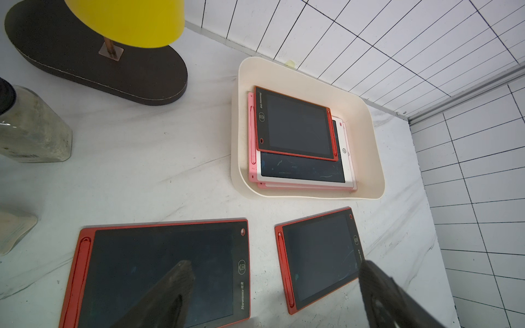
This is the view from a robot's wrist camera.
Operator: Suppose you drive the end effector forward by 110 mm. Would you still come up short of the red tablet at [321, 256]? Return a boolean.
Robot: True
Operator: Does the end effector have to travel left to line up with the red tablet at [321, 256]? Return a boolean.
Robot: False
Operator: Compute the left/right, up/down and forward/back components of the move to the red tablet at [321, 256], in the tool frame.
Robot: Right by 106 mm; down by 246 mm; forward by 199 mm
